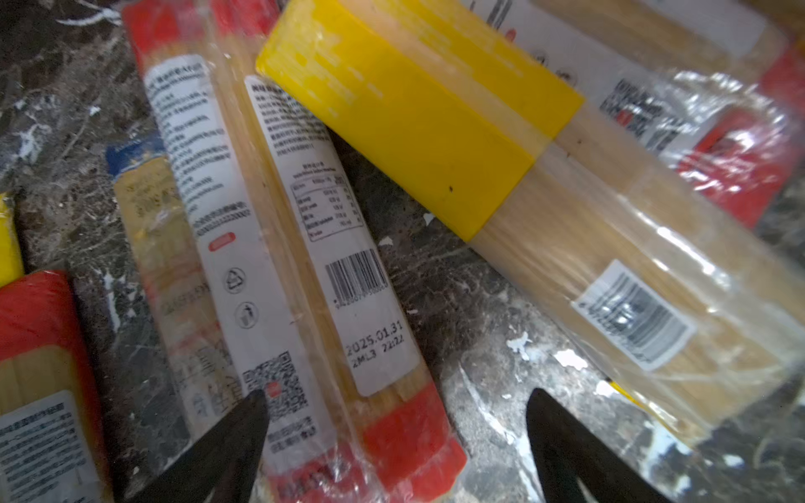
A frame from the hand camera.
Question: Looking at the image, does the yellow-banded pack seen at (414, 130) sit to the right of the end effector?
Answer: yes

Question: Is the arm lined up on the red-ended pack seen at (305, 261), give or take 1 inch?
Answer: no

Question: What is the forward (approach-axis) distance from the jaw tips to the yellow-banded pack seen at (414, 130)?
Answer: 3.1 inches

Question: Tell me the along-axis distance from the gripper's tips to the red-ended pack seen at (305, 261).
Answer: 2.1 inches

Question: Do the fingers need to come up or go down in the wrist cam's view to aim at the yellow-banded pack seen at (414, 130)?
Answer: up

